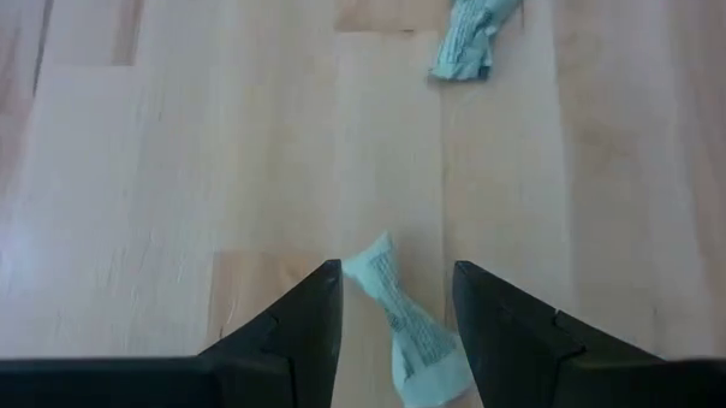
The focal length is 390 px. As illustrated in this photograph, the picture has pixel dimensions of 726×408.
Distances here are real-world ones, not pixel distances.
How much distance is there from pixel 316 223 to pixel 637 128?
126mm

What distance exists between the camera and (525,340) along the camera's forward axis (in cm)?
6.7

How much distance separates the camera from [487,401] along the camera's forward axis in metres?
0.084

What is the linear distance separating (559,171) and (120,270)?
17.1 cm

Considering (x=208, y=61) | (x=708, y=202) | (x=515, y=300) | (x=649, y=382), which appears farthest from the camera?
(x=208, y=61)

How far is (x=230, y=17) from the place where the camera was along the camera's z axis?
16.9 centimetres

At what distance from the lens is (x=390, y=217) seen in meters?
0.146

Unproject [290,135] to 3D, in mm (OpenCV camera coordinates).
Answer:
(-29, -27, 156)

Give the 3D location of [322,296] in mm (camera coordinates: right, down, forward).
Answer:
(-8, 19, 81)

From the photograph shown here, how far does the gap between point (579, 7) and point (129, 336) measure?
0.715 ft

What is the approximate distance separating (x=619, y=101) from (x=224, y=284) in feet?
0.542

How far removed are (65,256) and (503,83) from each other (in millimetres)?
185

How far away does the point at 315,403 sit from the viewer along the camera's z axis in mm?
73

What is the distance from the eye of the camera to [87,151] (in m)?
0.161

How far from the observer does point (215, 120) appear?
0.523 ft

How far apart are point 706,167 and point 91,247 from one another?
0.234m

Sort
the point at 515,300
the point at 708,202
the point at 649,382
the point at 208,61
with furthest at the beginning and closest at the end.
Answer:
the point at 208,61 > the point at 708,202 > the point at 515,300 > the point at 649,382

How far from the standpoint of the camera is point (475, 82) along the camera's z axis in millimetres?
154

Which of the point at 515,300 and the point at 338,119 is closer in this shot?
the point at 515,300

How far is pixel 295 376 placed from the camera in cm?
5.9

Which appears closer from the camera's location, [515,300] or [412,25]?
[515,300]

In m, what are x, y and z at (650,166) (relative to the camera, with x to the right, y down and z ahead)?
(0.106, -0.014, 0.142)
